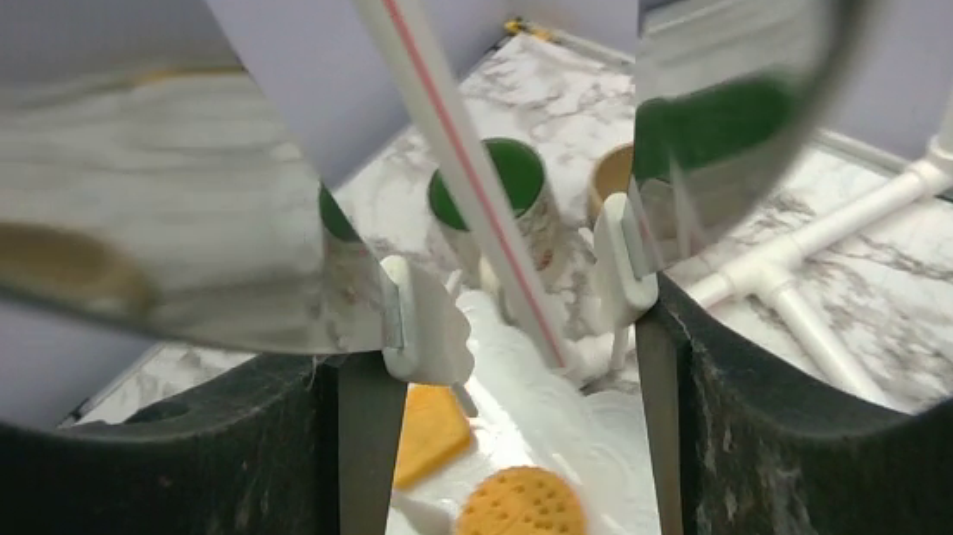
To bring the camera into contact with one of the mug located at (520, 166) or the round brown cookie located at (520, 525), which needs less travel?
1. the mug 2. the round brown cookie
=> 2
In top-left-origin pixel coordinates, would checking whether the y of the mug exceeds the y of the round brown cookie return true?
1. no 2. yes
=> 1
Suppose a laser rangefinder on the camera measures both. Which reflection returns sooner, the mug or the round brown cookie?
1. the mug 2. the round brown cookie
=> 2
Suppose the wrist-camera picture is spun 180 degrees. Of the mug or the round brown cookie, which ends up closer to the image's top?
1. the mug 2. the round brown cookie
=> 2
